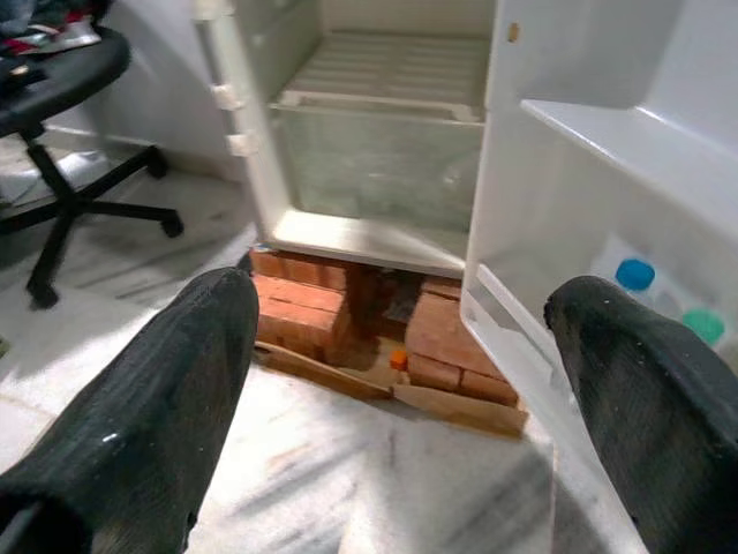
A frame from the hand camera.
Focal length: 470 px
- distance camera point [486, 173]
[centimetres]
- Roughly 49.0 centimetres.
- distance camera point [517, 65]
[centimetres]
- Roughly 40.2 centimetres.
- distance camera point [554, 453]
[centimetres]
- Roughly 80.8 centimetres.
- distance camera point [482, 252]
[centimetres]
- Roughly 56.4 centimetres.
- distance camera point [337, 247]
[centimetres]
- Roughly 84.0 centimetres.
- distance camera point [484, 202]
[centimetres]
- Roughly 51.5 centimetres.
